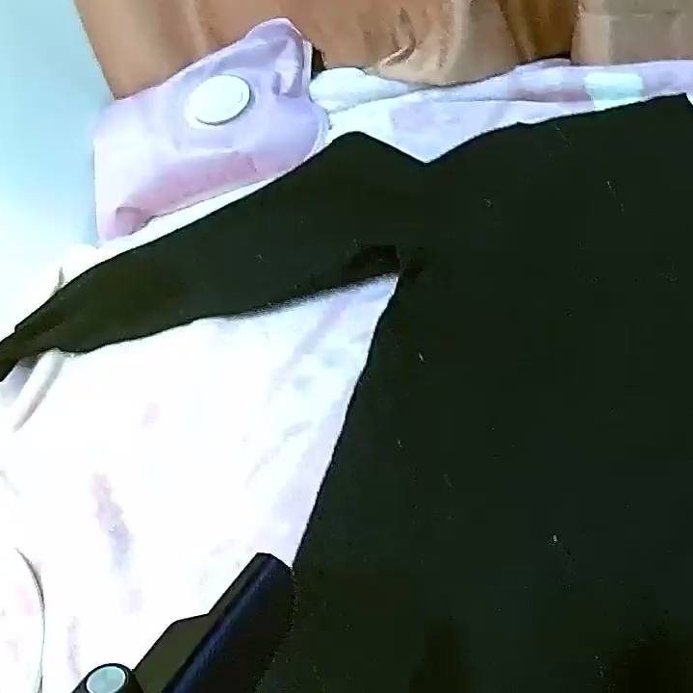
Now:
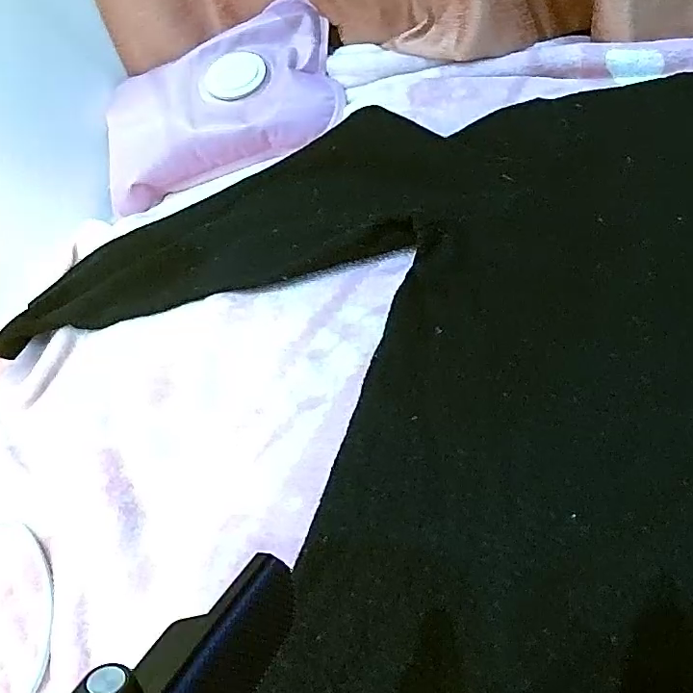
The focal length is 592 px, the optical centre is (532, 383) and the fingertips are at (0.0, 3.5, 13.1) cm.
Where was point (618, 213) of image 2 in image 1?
[598, 240]
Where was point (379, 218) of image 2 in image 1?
[363, 244]
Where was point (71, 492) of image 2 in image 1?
[61, 516]
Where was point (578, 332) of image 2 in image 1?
[560, 359]
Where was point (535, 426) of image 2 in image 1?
[519, 451]
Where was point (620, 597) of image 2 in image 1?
[609, 609]
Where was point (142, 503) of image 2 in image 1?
[131, 528]
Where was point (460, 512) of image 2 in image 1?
[448, 533]
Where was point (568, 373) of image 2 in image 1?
[550, 400]
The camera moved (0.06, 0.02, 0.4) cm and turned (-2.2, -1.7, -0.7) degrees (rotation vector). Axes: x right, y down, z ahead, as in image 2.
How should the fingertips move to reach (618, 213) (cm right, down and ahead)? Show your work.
In image 1: (598, 240)
Lens distortion: small
Corrected for the turn = (598, 240) rotated by (2.2, 1.7, 0.7) degrees = (619, 216)
Parallax in y = 216 - 213 = 3 px, too small to triangulate
Depth: about 27.6 cm
Right of the camera: about 4.2 cm
Down from the camera: about -8.2 cm
From the fingertips = (right, down, depth) - fingertips = (4.2, -8.2, 27.6) - (0.0, 3.5, 13.1) = (4.2, -11.7, 14.5) cm
Is that point where the fingertips would close? no
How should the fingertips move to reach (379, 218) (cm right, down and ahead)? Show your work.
In image 1: (363, 244)
Lens distortion: small
Corrected for the turn = (363, 244) rotated by (2.2, 1.7, 0.7) degrees = (382, 219)
Parallax in x = 382 - 379 = 3 px, too small to triangulate
Depth: about 28.4 cm
Right of the camera: about -7.7 cm
Down from the camera: about -8.3 cm
From the fingertips = (right, down, depth) - fingertips = (-7.7, -8.3, 28.4) - (0.0, 3.5, 13.1) = (-7.7, -11.8, 15.3) cm
Is that point where the fingertips would close? no
